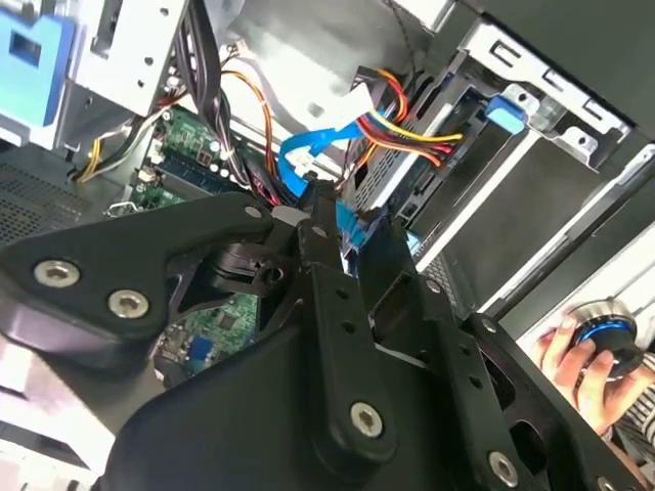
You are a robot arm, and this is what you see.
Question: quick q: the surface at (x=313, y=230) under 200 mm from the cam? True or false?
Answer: True.

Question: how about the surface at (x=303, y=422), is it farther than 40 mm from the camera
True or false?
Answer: True.

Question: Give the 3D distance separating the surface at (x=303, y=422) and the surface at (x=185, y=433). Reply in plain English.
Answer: Measured point to point, the surface at (x=303, y=422) and the surface at (x=185, y=433) are 19 mm apart.

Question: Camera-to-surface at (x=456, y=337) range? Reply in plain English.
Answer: The range from the camera to the surface at (x=456, y=337) is 96 mm.

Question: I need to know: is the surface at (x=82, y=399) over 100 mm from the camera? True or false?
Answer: False.

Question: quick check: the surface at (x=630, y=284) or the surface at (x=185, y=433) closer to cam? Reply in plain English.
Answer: Of the surface at (x=630, y=284) and the surface at (x=185, y=433), the lower depth value goes to the surface at (x=185, y=433).

